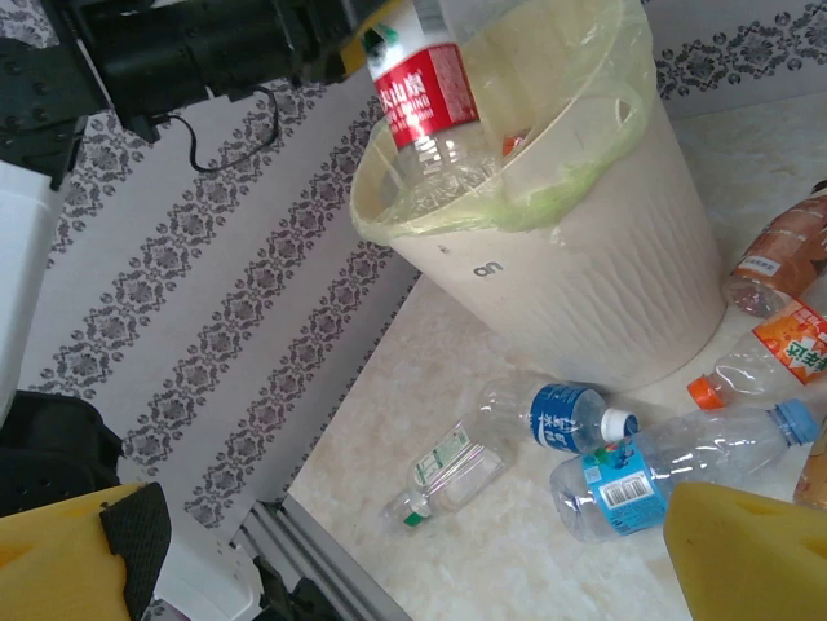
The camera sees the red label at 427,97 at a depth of 333 millimetres.
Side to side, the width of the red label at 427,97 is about 59 millimetres.
